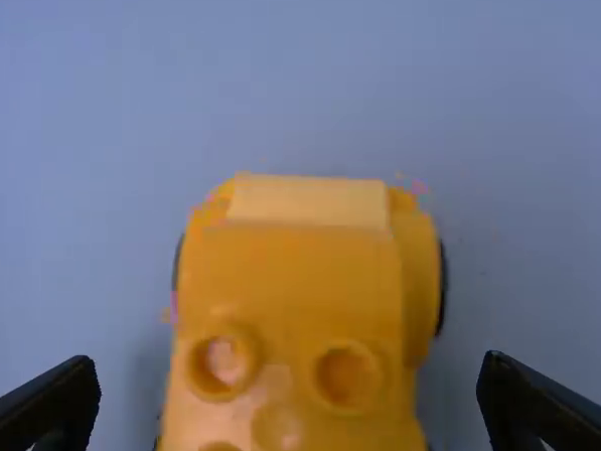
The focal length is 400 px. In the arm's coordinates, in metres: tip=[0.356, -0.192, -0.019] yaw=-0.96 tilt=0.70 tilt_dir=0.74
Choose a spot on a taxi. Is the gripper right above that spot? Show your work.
Taxi: at (298, 318)
Spot straight below the gripper: (287, 375)
Error right in the picture ≈ 0.006 m
Error up in the picture ≈ 0.013 m
Picture right, in the arm's axes = (cos(yaw), sin(yaw)) = (cos(-0.96), sin(-0.96)) = (0.574, -0.819)
Picture up, in the arm's axes = (-sin(yaw), cos(yaw)) = (0.819, 0.574)
Move = error right × picture right + error up × picture up = 0.006 × (0.574, -0.819) + 0.013 × (0.819, 0.574) = (0.014, 0.003) m
New position = tip + move = (0.356, -0.192) + (0.014, 0.003) = (0.370, -0.189) m
Length of the move = √(0.014² + 0.003²) = 0.014 m
Lined up (within 0.02 m)? 0.014 < 0.02, so yes
